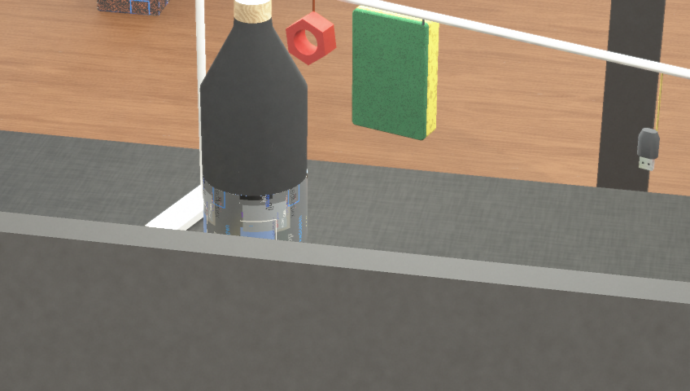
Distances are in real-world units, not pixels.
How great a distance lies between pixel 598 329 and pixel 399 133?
836 mm

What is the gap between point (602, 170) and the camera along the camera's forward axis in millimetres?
3042

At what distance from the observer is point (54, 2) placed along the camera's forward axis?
4.151 metres

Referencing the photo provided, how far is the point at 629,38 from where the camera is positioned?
2.932 metres

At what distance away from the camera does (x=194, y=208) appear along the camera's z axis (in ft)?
6.131

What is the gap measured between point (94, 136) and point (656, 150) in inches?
82.47

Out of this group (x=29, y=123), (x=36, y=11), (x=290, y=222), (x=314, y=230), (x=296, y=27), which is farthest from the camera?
(x=36, y=11)

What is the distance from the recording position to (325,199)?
6.275ft

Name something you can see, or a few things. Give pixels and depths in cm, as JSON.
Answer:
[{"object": "sponge", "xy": [394, 72], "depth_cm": 172.3}, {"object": "bottle", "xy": [255, 133], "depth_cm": 156.1}]

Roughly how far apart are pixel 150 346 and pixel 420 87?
777 mm

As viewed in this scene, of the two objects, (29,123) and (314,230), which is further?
(29,123)

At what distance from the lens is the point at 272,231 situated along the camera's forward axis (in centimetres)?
160.7

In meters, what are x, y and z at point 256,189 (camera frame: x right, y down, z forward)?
(-0.072, -0.005, 1.585)

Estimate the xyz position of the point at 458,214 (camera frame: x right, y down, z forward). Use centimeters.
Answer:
(11.0, 1.9, 188.7)

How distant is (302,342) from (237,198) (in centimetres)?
64.0

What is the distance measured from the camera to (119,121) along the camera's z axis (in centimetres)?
363.9

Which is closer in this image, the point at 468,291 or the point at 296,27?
the point at 468,291

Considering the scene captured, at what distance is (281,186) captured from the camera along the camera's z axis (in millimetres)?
1591
